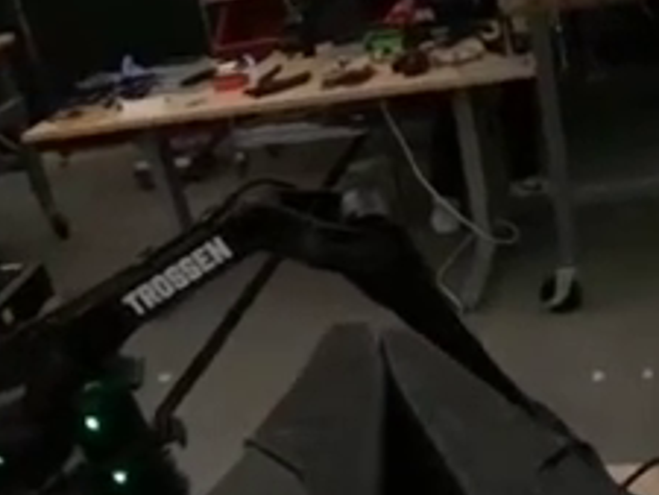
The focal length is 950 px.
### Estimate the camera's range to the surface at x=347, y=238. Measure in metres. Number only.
0.70

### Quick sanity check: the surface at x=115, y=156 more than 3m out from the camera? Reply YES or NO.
YES

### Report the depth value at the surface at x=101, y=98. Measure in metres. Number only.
3.36

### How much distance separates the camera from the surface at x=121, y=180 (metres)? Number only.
4.76

